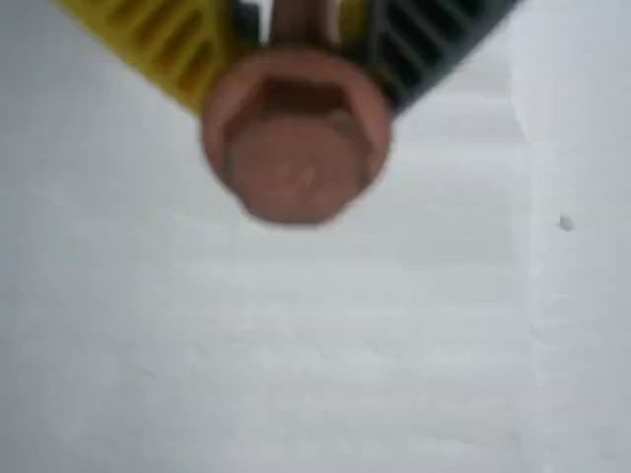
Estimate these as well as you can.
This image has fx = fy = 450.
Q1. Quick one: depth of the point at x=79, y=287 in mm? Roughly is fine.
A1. 290 millimeters

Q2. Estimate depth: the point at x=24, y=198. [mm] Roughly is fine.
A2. 285 millimeters

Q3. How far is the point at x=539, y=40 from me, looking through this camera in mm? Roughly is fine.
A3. 249 millimeters

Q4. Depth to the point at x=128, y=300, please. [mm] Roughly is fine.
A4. 289 millimeters

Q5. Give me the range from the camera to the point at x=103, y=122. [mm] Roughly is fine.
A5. 276 millimeters

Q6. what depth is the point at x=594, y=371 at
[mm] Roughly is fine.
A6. 265 millimeters

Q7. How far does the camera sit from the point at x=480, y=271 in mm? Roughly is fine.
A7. 265 millimeters

